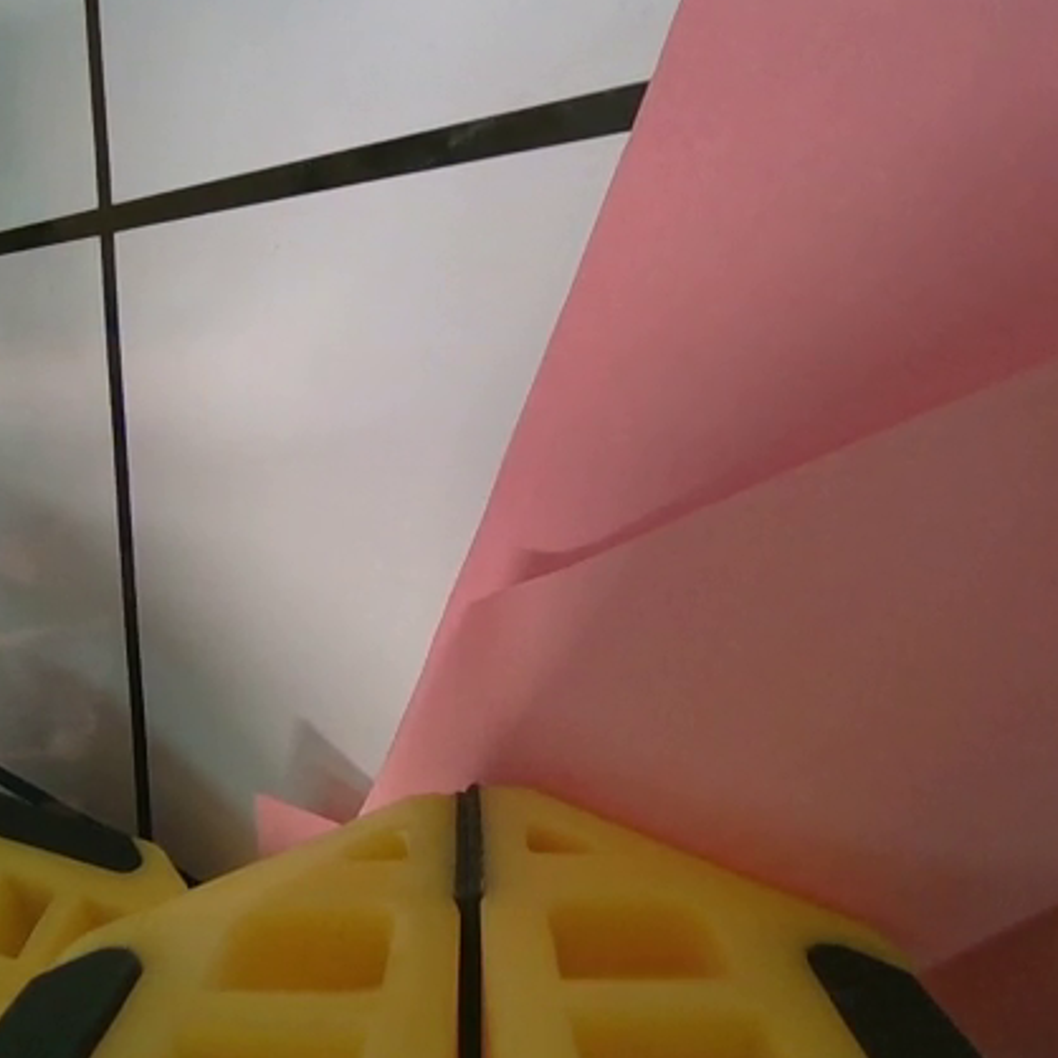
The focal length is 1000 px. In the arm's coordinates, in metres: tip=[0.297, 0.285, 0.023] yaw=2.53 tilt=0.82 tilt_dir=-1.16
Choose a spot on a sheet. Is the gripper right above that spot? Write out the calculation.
Sheet: at (960, 492)
Spot straight below the gripper: (548, 807)
Error right in the picture ~ 0.040 m
Error up in the picture ~ 0.034 m
Picture right, in the arm's axes = (cos(yaw), sin(yaw)) = (cos(2.53), sin(2.53)) = (-0.819, 0.574)
Picture up, in the arm's axes = (-sin(yaw), cos(yaw)) = (-0.574, -0.819)
Move = error right * picture right + error up * picture up = 0.040 * (-0.819, 0.574) + 0.034 * (-0.574, -0.819) = (-0.052, -0.005) m
New position = tip + move = (0.297, 0.285) + (-0.052, -0.005) = (0.245, 0.280) m
Length of the move = sqrt((-0.052)**2 + (-0.005)**2) = 0.052 m
Lined up (within 0.02 m)? 0.052 >= 0.02, so no
